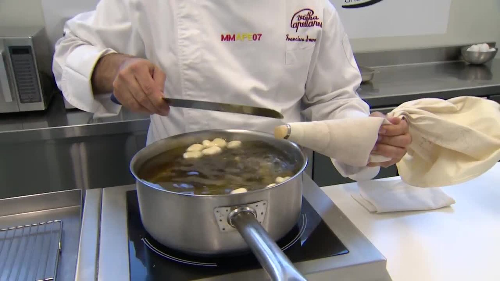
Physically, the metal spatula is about 11.9 inches in length.
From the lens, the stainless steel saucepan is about 36.6 inches away.
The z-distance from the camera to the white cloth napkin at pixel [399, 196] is 50.7 inches.
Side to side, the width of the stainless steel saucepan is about 9.2 inches.
